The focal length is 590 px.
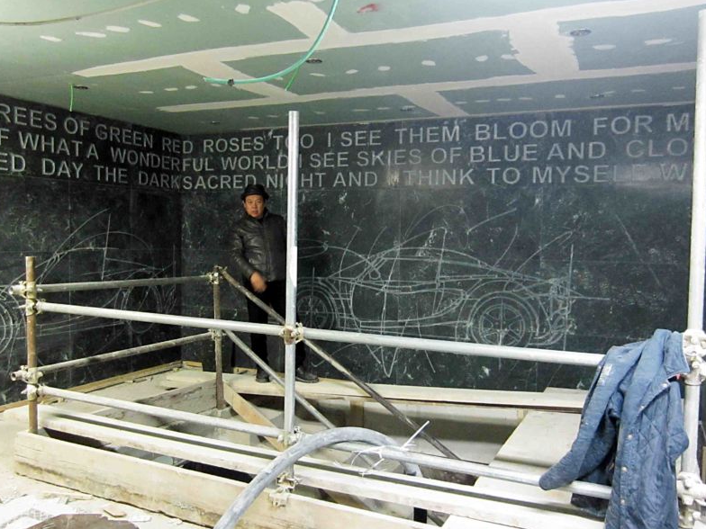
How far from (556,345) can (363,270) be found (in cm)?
168

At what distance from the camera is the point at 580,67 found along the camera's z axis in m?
3.27

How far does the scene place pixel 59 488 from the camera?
9.10 feet

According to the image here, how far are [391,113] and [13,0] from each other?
2.81 m

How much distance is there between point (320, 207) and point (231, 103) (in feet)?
4.14

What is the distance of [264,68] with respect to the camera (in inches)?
134

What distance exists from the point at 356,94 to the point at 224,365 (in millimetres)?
2778

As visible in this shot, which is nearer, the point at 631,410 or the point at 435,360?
the point at 631,410

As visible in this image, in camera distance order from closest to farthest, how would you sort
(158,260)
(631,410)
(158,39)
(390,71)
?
1. (631,410)
2. (158,39)
3. (390,71)
4. (158,260)

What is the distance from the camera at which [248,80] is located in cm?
317

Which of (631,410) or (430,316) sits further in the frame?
(430,316)

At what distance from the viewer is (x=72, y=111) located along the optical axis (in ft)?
15.3

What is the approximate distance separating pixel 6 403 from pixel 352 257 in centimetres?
287

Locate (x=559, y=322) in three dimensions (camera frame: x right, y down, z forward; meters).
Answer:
(1.57, 0.44, 4.46)

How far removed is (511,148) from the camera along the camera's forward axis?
4596 millimetres

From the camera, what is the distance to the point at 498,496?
2068mm

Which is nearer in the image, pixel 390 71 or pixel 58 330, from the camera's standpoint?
pixel 390 71

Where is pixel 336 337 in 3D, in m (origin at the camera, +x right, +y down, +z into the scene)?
(-0.06, 0.27, 2.12)

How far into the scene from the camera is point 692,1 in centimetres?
234

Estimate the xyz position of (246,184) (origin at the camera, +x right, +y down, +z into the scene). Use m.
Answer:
(-1.00, -0.75, 5.52)

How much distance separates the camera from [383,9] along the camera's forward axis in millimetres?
2484

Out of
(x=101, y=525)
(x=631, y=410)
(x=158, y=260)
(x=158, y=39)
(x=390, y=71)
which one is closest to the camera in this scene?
(x=631, y=410)

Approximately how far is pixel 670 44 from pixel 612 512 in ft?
7.45
